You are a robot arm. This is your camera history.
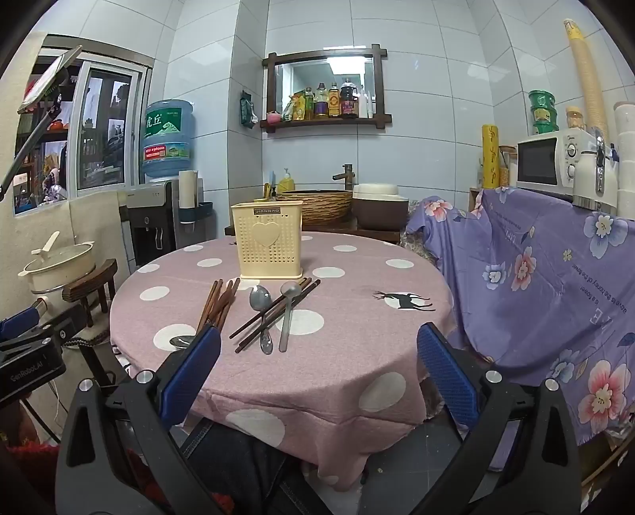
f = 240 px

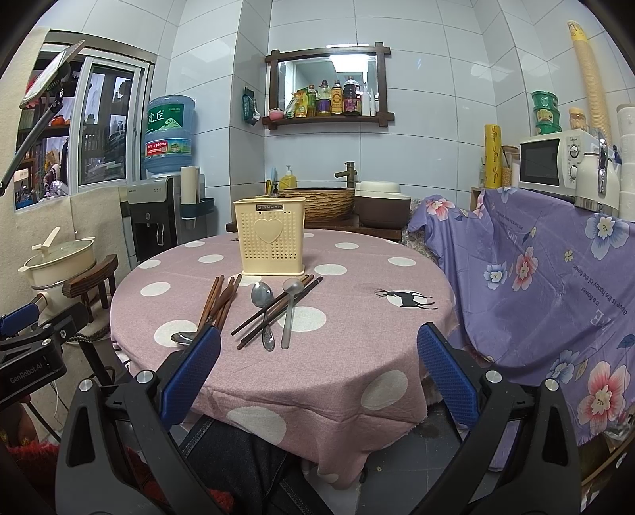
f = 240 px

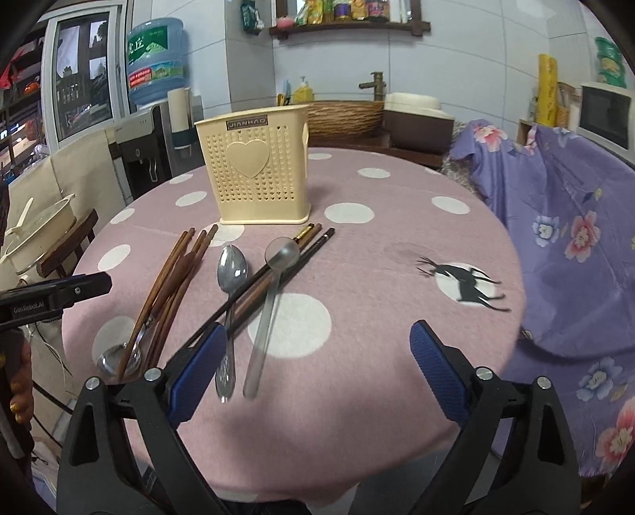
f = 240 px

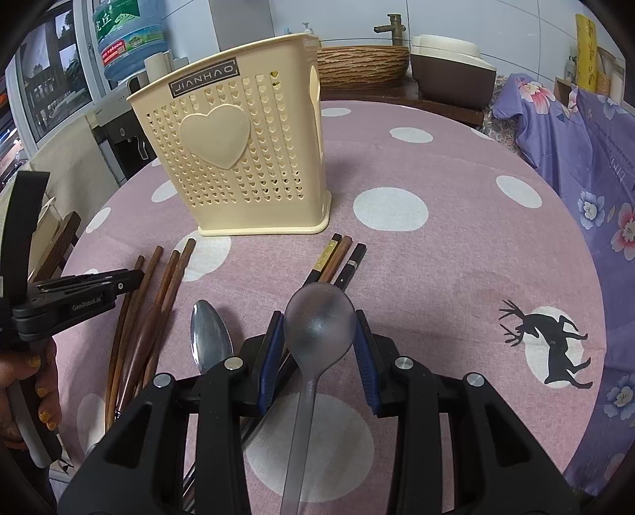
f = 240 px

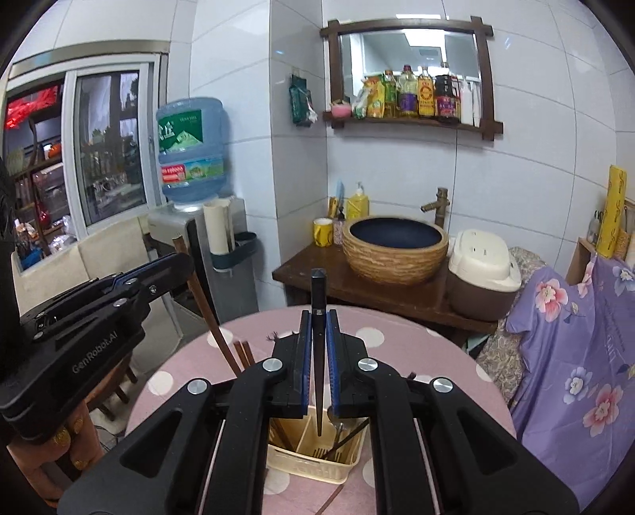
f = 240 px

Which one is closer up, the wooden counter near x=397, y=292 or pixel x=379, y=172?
The wooden counter near x=397, y=292
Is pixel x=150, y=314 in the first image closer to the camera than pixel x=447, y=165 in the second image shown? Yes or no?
Yes
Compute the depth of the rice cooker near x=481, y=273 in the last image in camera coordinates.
20.0 in
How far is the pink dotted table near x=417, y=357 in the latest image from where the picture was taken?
19.5 in
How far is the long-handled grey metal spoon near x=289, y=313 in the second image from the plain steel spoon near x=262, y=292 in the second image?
2.7 in
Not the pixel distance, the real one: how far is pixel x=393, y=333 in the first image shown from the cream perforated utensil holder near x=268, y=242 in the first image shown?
11.6 in
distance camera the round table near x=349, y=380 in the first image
9.2 in
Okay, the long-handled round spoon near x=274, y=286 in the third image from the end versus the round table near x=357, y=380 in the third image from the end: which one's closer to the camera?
The round table
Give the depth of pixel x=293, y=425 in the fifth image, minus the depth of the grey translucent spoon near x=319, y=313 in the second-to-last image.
6.6 in
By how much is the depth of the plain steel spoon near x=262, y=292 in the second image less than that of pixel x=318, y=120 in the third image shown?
14.0 in
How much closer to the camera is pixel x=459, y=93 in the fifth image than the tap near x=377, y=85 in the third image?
8.9 in
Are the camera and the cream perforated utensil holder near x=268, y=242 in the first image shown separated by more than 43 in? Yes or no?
No
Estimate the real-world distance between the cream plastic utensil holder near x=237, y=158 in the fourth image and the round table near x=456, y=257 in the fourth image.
7.2 in
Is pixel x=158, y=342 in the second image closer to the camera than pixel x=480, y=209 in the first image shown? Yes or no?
Yes
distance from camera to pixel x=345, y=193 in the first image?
42.0 in
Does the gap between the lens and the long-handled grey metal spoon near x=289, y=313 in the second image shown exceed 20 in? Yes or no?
No
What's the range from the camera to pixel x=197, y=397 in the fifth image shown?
2.3 in
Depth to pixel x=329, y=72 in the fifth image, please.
35.1 in
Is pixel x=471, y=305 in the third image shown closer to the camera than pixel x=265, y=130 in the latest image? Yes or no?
Yes
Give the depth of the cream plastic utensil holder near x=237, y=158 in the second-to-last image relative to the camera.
6.2 in
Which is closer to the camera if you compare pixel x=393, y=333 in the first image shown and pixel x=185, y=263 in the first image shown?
Pixel x=393, y=333 in the first image shown
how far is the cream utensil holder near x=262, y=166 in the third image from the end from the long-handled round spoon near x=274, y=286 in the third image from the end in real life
6.0 in
